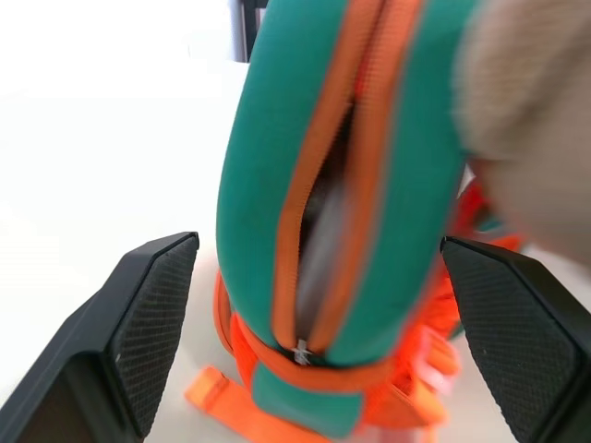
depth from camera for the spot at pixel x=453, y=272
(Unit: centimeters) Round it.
9 cm

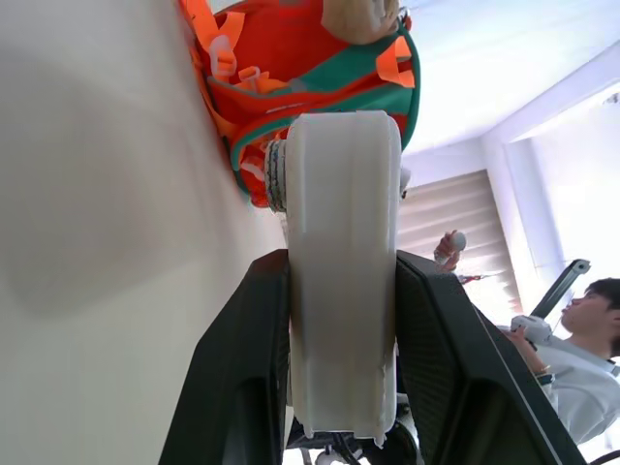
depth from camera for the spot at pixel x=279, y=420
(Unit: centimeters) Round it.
7 cm

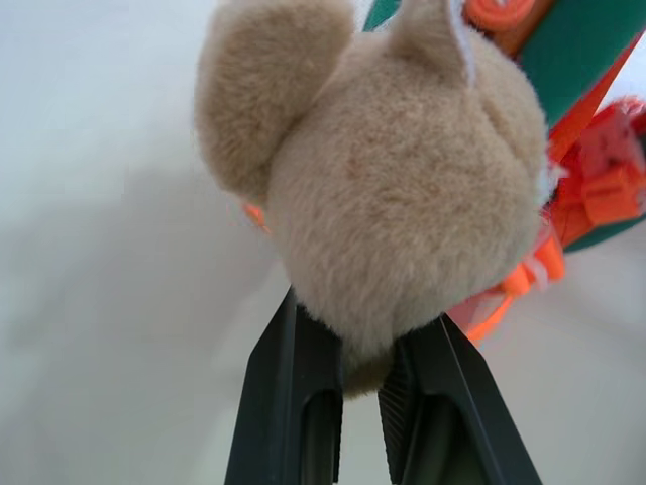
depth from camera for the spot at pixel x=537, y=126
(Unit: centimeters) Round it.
7 cm

